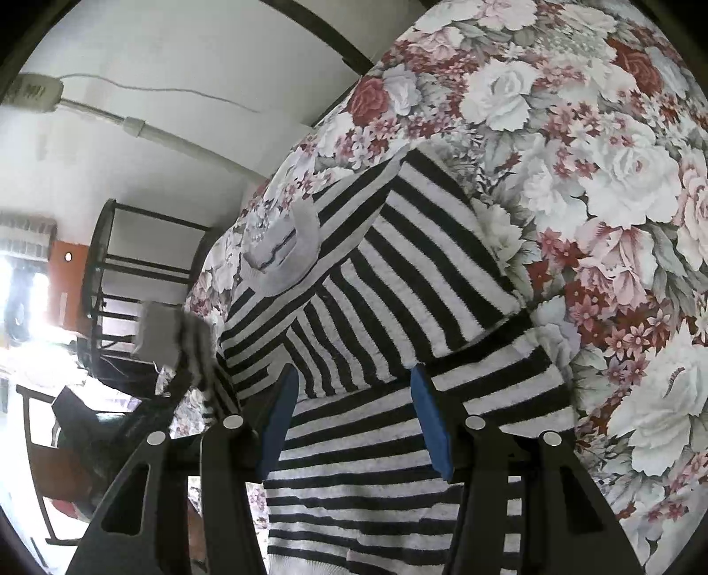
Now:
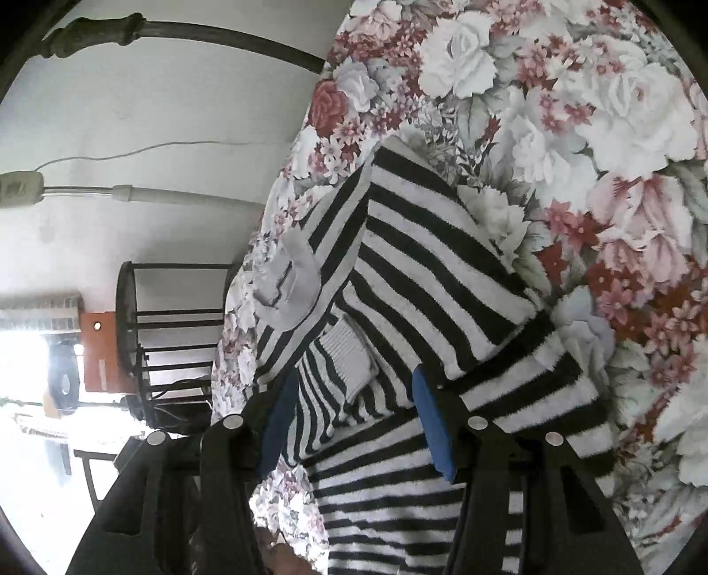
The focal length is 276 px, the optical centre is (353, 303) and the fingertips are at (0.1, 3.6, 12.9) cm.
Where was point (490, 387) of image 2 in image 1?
[469, 370]
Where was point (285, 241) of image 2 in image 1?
[294, 209]
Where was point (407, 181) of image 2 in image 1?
[432, 182]
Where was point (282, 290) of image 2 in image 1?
[277, 255]
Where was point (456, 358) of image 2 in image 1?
[445, 338]
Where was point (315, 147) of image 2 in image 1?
[347, 132]
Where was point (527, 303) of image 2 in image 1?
[515, 301]
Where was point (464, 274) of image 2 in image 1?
[467, 269]
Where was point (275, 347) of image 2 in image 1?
[249, 312]
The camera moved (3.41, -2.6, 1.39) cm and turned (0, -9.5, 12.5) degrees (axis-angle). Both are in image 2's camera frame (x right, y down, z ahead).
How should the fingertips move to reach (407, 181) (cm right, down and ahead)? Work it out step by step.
In image 1: (432, 182)
Lens distortion: significant, but it mostly cancels in the depth
Without the rotation = (432, 182) rotated by (0, 9.5, -12.5) degrees = (453, 155)
Disparity in x = 453 - 407 = 46 px
Pixels from centre = 453 - 353 = 100 px
Depth = (focal length * move right - pixels from centre * move ahead) / disparity = (276 * 3.41 - 100 * 1.39) / 46 = (941.16 - 139) / 46 = 802.16 / 46 = 17.4 cm
Right of the camera ≈ 3.7 cm
Down from the camera ≈ -8.4 cm
Offset = (right, down, depth) - fingertips = (3.7, -8.4, 17.4) - (0.1, 3.6, 12.9) = (3.6, -12.0, 4.5) cm
Would the fingertips close on that exact spot? no
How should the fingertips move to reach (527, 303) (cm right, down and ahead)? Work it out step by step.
In image 1: (515, 301)
Lens distortion: significant, but it mostly cancels in the depth
Without the rotation = (515, 301) rotated by (0, 9.5, -12.5) degrees = (578, 256)
Disparity in x = 578 - 527 = 51 px
Pixels from centre = 578 - 353 = 225 px
Depth = (focal length * move right - pixels from centre * move ahead) / disparity = (276 * 3.41 - 225 * 1.39) / 51 = (941.16 - 312.75) / 51 = 628.41 / 51 = 12.3 cm
Right of the camera ≈ 9.1 cm
Down from the camera ≈ 0.0 cm
Offset = (right, down, depth) - fingertips = (9.1, 0.0, 12.3) - (0.1, 3.6, 12.9) = (9.0, -3.6, -0.6) cm
Would the fingertips close on that exact spot? no
